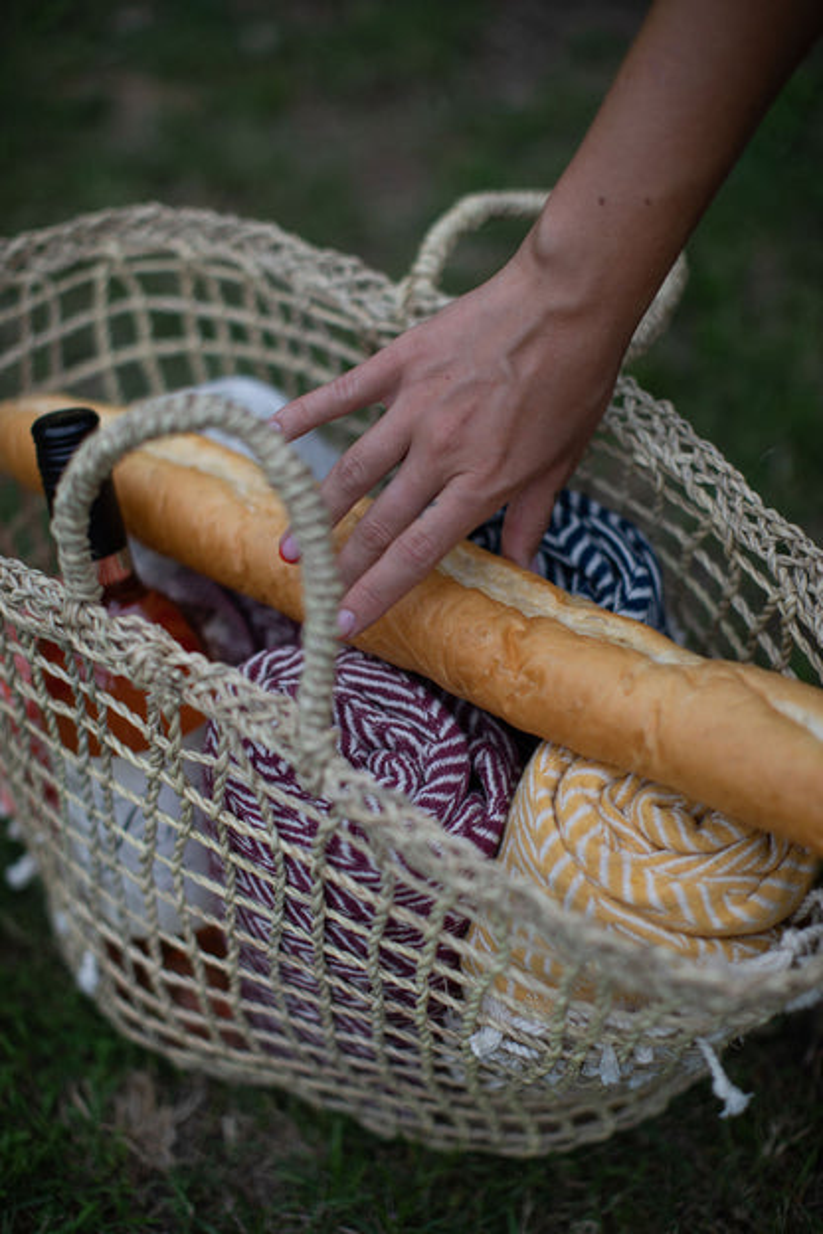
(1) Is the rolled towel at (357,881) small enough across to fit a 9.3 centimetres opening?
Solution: no
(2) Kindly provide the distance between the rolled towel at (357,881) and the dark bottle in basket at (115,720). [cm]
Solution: 16.6 centimetres
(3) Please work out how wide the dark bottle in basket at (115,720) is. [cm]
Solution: 8.2 centimetres
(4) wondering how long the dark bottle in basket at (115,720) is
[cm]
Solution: 27.4 centimetres
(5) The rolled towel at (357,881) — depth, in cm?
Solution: 60.6 centimetres
